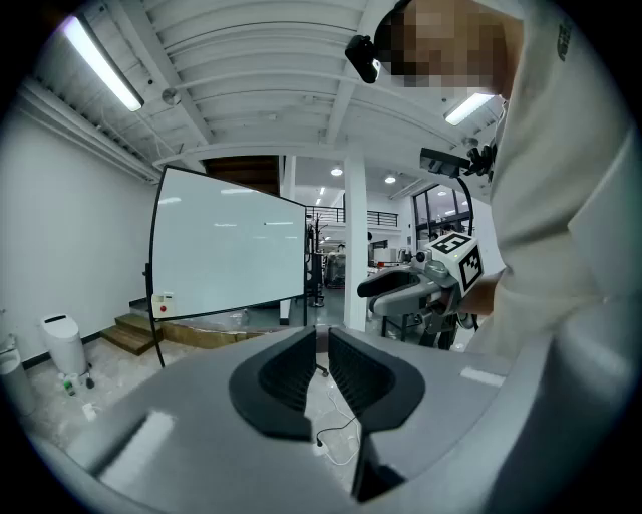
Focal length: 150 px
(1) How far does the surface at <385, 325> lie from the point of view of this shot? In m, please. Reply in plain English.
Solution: Measured from the camera, the surface at <385, 325> is 2.006 metres away.
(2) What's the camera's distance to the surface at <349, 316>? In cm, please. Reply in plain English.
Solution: The surface at <349, 316> lies at roughly 178.6 centimetres from the camera.
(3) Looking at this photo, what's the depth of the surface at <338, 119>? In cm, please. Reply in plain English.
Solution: The estimated depth of the surface at <338, 119> from the camera is 137.8 centimetres.
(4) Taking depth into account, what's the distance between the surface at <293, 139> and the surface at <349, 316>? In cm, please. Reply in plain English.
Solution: From the surface at <293, 139> to the surface at <349, 316> it is 245.5 centimetres.
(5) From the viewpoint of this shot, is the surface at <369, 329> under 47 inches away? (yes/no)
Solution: no
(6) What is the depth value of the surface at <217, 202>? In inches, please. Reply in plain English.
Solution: Measured from the camera, the surface at <217, 202> is 33.6 inches away.
